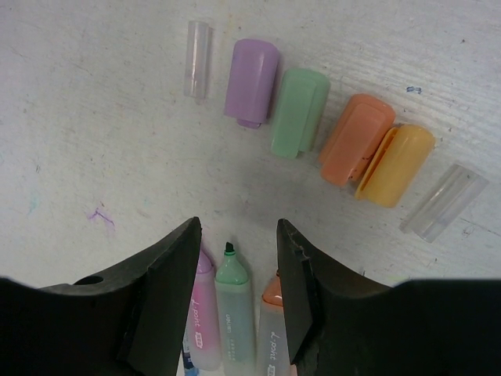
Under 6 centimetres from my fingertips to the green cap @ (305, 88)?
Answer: no
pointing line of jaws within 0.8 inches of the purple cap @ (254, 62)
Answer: no
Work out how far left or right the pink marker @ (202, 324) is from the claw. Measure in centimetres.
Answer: left by 2.7 centimetres
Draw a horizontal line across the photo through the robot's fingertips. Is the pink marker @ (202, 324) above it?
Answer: no
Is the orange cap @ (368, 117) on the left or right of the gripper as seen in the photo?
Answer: right
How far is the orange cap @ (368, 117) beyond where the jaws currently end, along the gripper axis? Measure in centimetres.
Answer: 3.7 centimetres
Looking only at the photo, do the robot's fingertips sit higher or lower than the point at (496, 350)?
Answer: higher
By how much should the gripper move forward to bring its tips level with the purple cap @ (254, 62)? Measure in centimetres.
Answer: 6.6 centimetres
